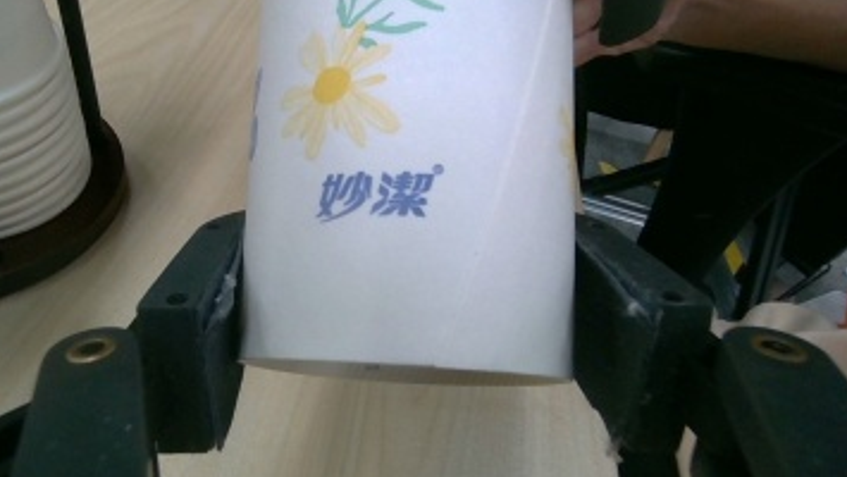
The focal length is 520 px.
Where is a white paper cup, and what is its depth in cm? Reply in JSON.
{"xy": [409, 232], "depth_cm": 5.9}
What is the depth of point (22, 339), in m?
0.161
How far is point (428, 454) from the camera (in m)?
0.162
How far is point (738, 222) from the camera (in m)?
0.380
